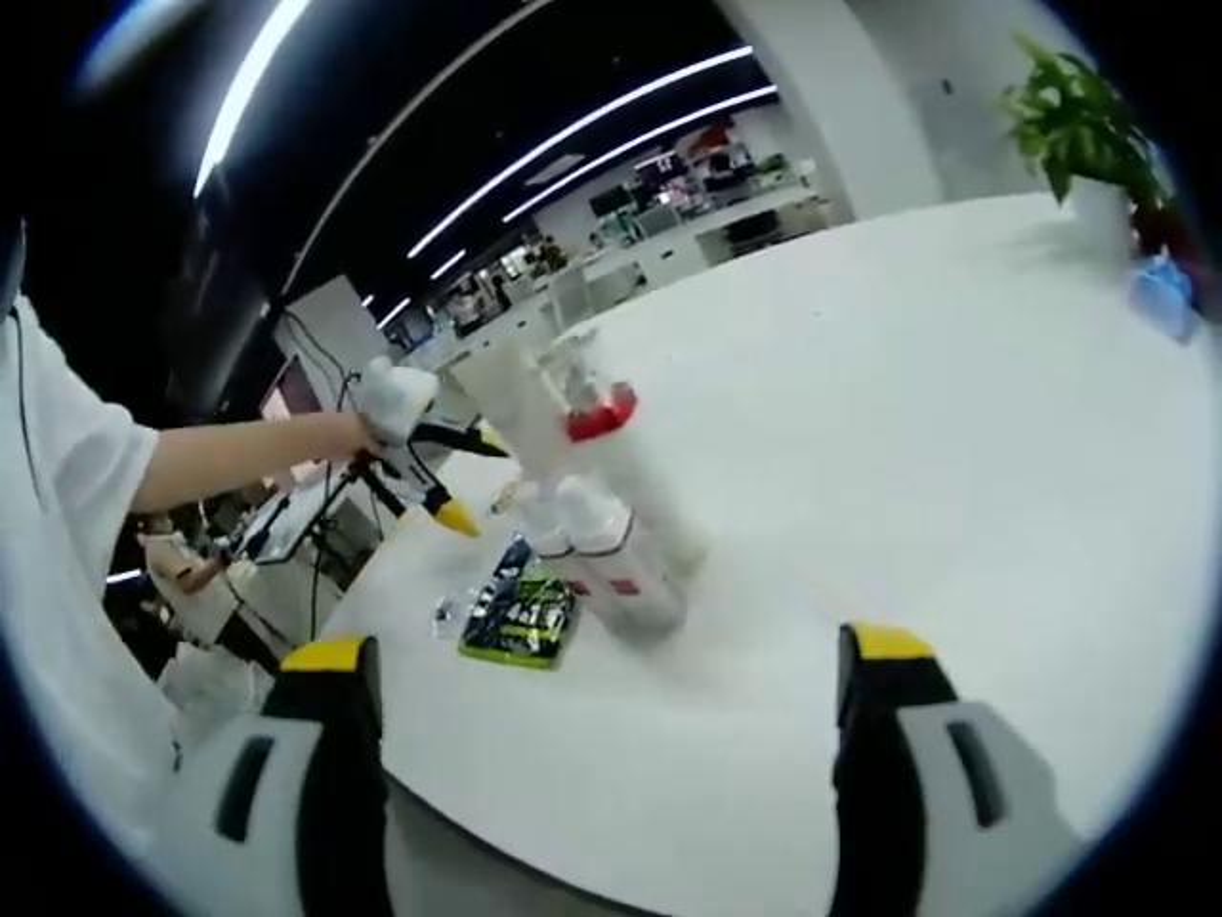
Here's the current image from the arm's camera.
**Am I right that the small white bottle at (613, 543) is wider than 0.77 in?
A. No B. Yes**
B

**Camera distance of the small white bottle at (613, 543)?
A. 8 in B. 4 in**
A

